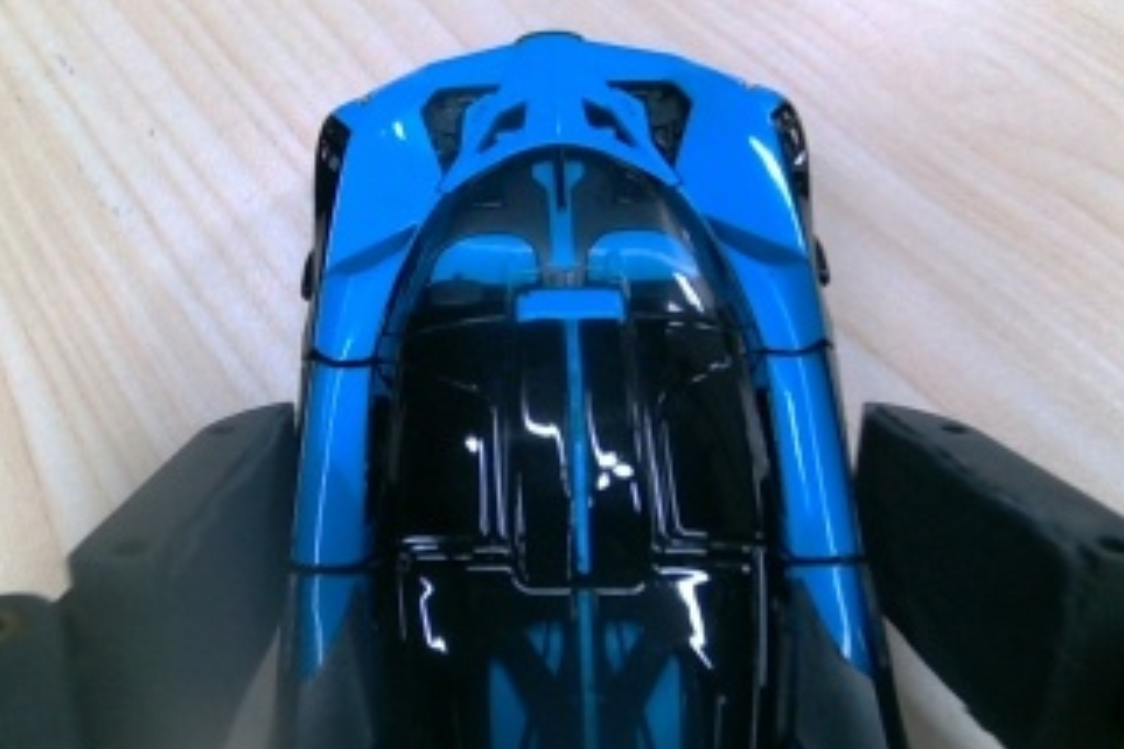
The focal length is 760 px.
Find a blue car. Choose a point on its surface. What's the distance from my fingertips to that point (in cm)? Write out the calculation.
Where the fingertips would meet: at (567, 446), depth ~ 11.2 cm
Blue car: at (583, 638), depth ~ 6.5 cm
Ahead = object depth - fingertip depth = 6.5 - 11.2 = -4.7 cm
Right of the fingertips ~ -0.2 cm
Down from the fingertips ~ 1.4 cm
Total distance = sqrt(ahead**2 + right**2 + down**2) = sqrt((-4.7)**2 + (-0.2)**2 + 1.4**2) = 4.9 cm
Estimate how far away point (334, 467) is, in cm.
7.8
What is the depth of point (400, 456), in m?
0.075
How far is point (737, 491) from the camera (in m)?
0.072
